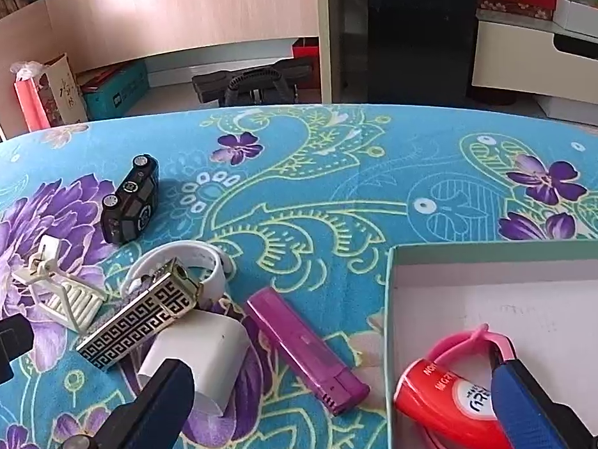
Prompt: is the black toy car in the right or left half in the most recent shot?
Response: left

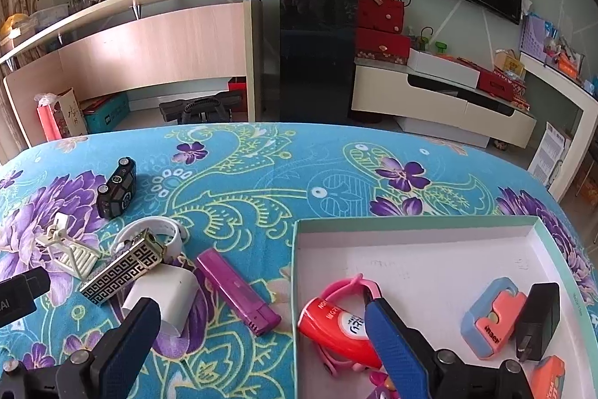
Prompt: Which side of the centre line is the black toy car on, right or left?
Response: left

